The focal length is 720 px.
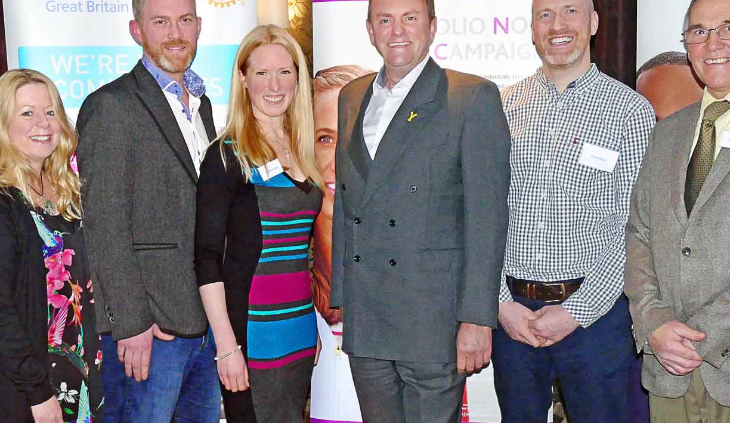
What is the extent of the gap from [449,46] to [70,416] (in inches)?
81.8

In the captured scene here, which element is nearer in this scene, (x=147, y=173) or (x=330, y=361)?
(x=147, y=173)

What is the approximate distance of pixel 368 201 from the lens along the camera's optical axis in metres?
2.37

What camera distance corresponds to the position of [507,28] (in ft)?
10.2

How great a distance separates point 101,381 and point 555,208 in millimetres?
1679

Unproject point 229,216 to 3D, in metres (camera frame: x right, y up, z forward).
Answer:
(-0.44, -0.02, 2.37)

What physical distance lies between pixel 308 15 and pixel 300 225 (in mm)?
3691

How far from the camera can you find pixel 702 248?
6.95ft

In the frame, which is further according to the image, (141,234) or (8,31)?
(8,31)

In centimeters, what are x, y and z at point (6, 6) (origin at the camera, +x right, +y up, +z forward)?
(-154, 88, 315)

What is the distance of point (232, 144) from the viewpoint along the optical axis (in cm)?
242

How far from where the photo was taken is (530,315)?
8.05 ft

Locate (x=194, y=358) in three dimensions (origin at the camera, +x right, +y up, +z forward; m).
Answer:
(-0.61, -0.53, 2.62)

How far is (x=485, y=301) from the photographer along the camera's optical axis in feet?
7.48

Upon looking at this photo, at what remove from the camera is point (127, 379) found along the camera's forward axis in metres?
2.59

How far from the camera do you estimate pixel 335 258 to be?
2591mm

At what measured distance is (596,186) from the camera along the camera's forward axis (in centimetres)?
244

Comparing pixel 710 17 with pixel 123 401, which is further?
pixel 123 401

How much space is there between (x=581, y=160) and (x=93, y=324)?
1.75 m

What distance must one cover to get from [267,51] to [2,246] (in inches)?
40.3

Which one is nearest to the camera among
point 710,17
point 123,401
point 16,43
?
point 710,17

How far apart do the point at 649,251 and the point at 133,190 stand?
1.75m

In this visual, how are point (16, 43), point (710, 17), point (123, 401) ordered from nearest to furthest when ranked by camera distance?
point (710, 17)
point (123, 401)
point (16, 43)
